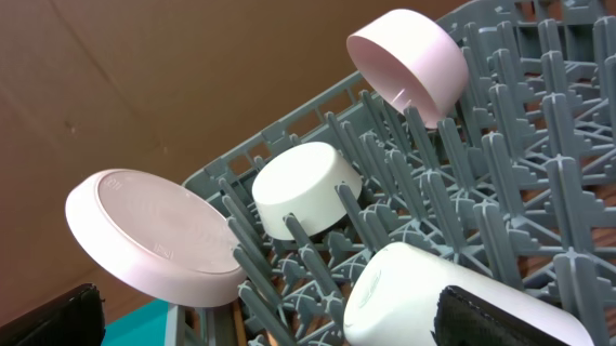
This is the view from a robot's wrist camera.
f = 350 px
The TCP reaches the small white cup at (405, 53) after a tool-frame translation of 0.107 m right, 0.044 m up and 0.223 m forward.
The side-to-side move that centers the gripper on the white bowl at (149, 230) is 0.100 m left.
The range from the camera to the white bowl at (149, 230) is 0.293 m.
